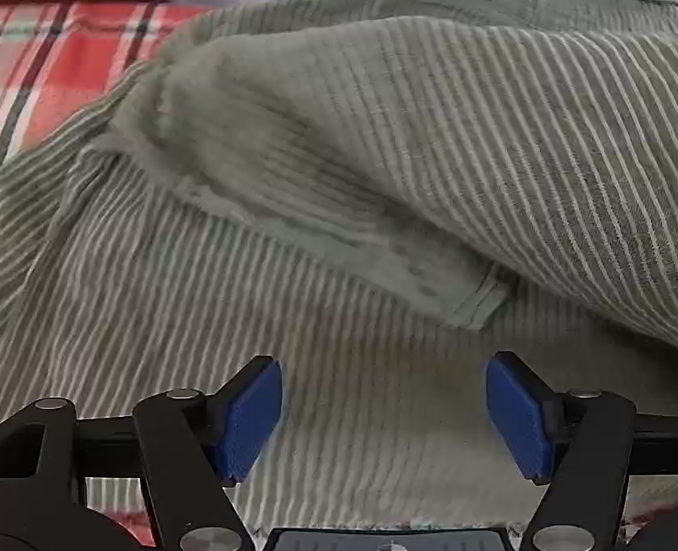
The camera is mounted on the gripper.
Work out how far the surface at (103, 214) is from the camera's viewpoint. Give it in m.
0.193

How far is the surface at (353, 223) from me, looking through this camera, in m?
0.193

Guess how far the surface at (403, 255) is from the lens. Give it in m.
0.193

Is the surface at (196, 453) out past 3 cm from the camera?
yes

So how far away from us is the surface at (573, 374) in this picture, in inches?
7.3

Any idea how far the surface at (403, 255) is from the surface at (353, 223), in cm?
1.9

